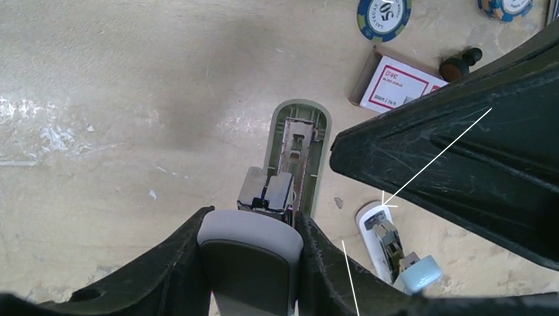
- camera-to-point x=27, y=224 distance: 0.233m
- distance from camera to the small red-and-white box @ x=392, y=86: 0.264m
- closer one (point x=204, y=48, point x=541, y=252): Point x=541, y=252
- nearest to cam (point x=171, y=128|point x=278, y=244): Point x=278, y=244
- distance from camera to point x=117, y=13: 0.199m
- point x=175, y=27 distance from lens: 0.212m
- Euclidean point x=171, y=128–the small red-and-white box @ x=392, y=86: 0.150m
